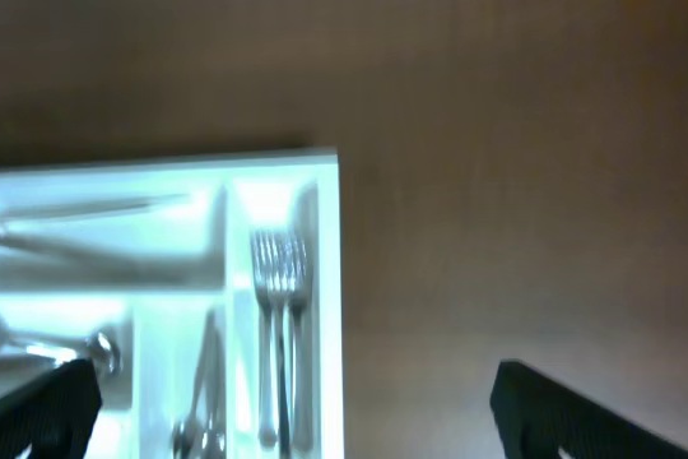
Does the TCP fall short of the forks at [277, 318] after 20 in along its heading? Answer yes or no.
No

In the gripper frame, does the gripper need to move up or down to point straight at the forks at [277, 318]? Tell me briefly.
Move the gripper down.

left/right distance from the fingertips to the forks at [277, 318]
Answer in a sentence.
The lateral shift required before the jaws line up with the forks at [277, 318] is 0.014 m to the left.

